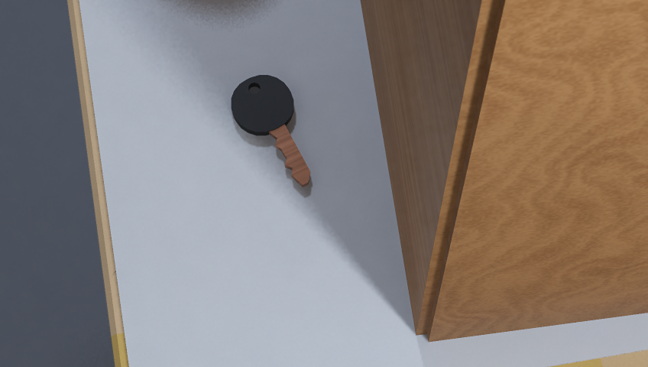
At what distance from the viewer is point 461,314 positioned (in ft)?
1.558

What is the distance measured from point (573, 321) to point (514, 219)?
0.105 metres

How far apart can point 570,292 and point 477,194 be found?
9.7 cm

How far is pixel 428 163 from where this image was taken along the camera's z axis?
410mm

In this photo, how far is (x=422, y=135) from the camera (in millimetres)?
414

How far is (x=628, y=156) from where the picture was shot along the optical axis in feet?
1.225

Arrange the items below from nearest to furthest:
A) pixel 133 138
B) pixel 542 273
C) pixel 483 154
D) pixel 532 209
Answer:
pixel 483 154, pixel 532 209, pixel 542 273, pixel 133 138

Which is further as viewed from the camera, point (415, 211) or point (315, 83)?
point (315, 83)

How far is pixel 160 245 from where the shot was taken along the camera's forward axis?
0.509m

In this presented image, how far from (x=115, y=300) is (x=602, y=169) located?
0.185 meters

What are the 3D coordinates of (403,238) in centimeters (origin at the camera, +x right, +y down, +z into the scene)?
(2.5, 1.7, 50.0)

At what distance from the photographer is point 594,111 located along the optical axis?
1.134 ft

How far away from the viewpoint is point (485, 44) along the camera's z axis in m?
0.314

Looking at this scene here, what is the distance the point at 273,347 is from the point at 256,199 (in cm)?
4.9

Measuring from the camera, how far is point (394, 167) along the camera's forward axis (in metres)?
0.498

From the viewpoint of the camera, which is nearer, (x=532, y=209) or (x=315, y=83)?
(x=532, y=209)

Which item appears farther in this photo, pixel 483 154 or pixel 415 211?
pixel 415 211

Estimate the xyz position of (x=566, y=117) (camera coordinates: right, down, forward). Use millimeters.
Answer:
(52, -14, 347)

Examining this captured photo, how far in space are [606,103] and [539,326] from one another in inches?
6.62

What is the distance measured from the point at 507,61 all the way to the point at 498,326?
19.0cm

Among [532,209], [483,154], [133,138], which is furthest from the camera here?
[133,138]

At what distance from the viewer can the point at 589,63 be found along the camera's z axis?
32.3cm

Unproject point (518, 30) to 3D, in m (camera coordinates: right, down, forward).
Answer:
(0.037, -0.029, 0.304)
